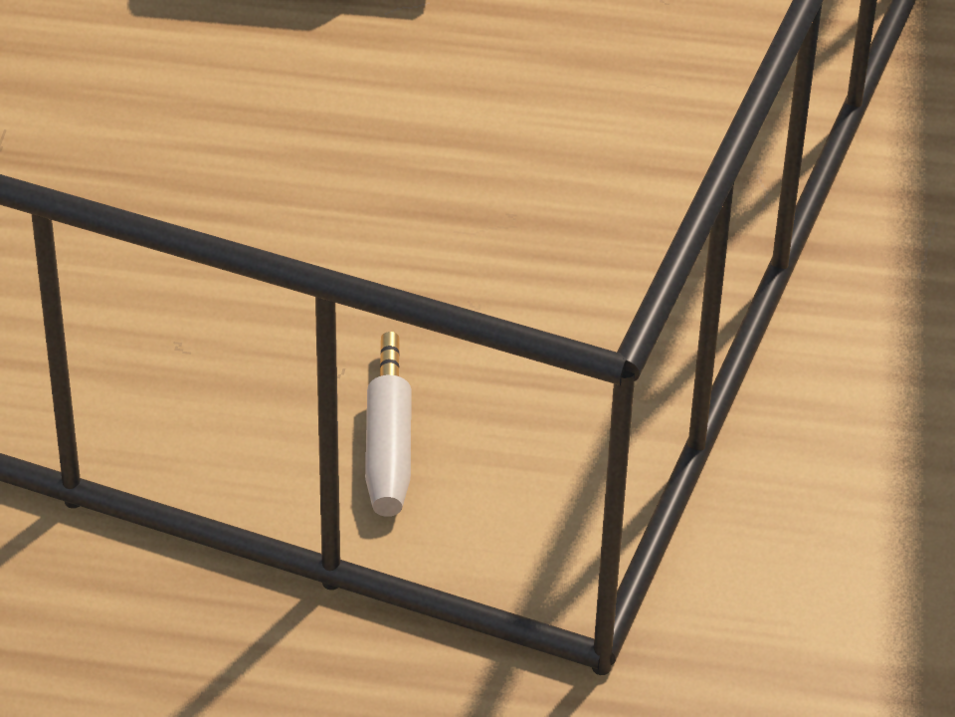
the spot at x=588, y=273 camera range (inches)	23.4
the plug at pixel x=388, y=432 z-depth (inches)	21.7
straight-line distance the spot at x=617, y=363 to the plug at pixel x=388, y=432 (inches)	3.5
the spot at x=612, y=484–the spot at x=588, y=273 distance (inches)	4.3
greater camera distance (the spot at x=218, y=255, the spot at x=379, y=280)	spot at x=379, y=280
